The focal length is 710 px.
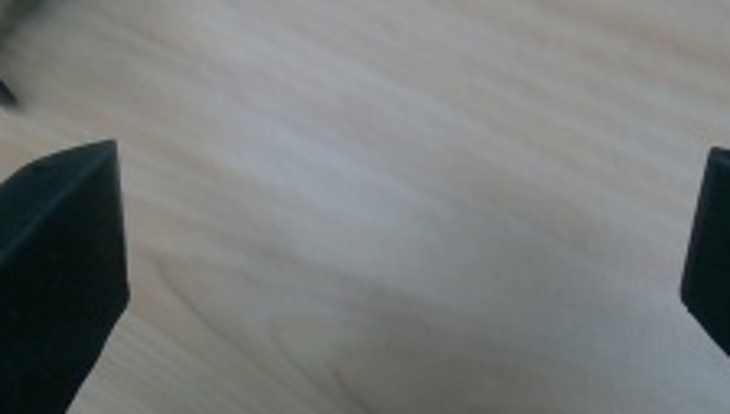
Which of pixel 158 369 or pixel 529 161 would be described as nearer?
pixel 158 369

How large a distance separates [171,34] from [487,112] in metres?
0.089

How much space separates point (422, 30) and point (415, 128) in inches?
1.25

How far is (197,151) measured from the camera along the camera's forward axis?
177mm

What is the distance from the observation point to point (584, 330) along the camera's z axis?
159 mm

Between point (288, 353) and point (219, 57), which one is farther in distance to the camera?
point (219, 57)

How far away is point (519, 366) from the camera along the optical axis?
15.6 centimetres

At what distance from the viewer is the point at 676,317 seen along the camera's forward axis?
0.160 m

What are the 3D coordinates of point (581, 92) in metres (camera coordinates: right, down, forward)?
(0.056, -0.030, 0.185)

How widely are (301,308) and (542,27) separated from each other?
10.2 cm

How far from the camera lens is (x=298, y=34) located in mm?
193

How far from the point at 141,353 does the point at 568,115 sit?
4.65 inches

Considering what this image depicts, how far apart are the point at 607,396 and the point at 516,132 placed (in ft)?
0.214

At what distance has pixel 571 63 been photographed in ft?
0.621

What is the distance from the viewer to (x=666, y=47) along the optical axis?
192mm

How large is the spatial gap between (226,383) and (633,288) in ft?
0.303

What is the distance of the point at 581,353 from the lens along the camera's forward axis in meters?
0.157

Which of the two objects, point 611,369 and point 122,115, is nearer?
point 611,369

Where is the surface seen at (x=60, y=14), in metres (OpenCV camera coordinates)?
(-0.087, -0.055, 0.195)

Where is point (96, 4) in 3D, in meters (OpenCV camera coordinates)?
(-0.078, -0.058, 0.197)

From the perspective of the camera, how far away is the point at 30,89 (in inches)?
7.27
